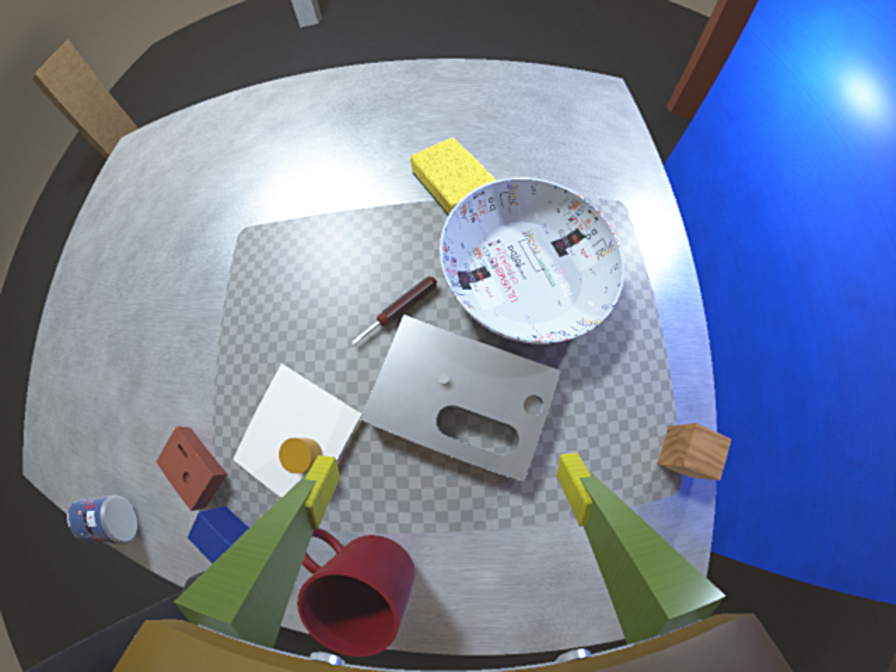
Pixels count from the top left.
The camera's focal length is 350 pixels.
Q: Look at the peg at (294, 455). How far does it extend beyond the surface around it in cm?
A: 3
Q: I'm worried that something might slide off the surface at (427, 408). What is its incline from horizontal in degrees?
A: 0
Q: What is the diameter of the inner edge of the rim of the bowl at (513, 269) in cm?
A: 18
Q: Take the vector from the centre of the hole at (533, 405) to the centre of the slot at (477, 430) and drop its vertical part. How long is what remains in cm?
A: 5
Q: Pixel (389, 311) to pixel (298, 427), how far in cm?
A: 15
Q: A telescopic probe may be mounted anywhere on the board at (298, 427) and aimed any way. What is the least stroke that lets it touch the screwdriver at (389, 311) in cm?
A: 6
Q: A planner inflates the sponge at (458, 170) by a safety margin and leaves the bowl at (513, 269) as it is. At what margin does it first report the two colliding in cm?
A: 1
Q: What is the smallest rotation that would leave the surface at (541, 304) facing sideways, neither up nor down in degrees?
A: 90
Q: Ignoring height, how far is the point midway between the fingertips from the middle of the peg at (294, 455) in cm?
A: 14
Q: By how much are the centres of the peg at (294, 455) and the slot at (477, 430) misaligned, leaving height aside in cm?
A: 17
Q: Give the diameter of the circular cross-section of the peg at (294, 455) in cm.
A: 3
